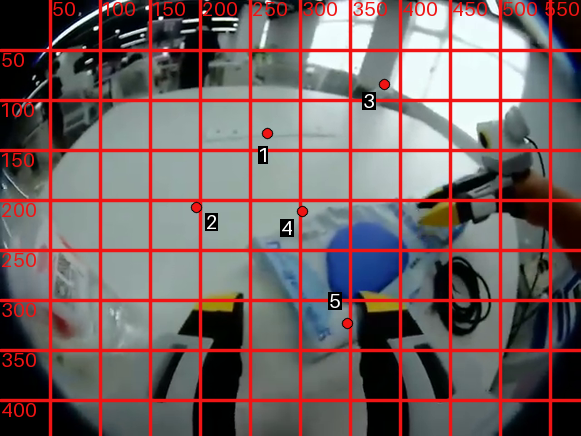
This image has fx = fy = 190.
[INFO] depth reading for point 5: 13.1 centimetres
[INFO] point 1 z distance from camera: 35.8 centimetres
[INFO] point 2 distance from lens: 19.2 centimetres
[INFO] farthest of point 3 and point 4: Point 3
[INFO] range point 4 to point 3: 296.2 centimetres
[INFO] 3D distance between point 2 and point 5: 18.7 centimetres
